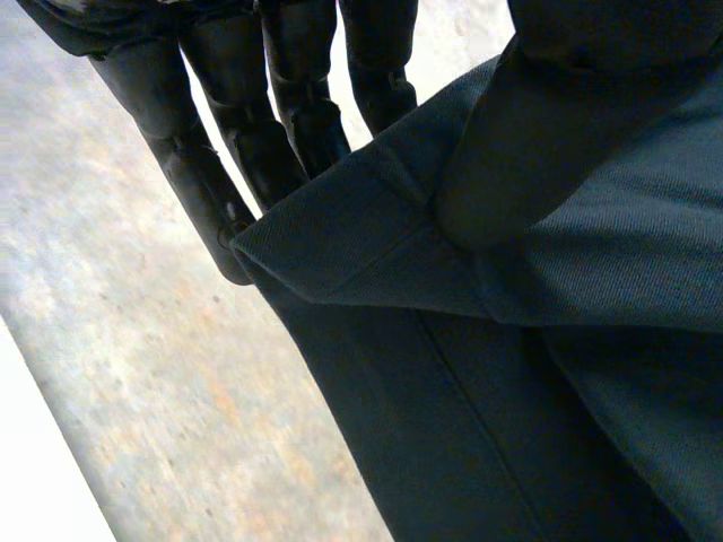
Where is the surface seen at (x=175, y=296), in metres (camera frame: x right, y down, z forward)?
(-0.320, 0.037, 0.756)

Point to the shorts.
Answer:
(475, 395)

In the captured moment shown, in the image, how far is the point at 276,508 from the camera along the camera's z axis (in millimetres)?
657

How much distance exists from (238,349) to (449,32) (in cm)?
77.8

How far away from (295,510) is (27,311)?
547 mm

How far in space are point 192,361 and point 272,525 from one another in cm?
28.0

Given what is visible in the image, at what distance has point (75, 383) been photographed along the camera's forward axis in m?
0.703

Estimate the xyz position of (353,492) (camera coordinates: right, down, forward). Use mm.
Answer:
(-14, 331, 669)

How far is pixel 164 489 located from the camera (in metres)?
0.664

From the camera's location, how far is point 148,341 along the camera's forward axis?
0.730m

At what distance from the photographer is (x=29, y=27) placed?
912 millimetres

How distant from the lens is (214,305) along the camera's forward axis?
2.468 feet

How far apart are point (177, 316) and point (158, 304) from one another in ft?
0.136

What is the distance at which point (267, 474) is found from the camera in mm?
669

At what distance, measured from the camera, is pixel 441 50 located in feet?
3.032
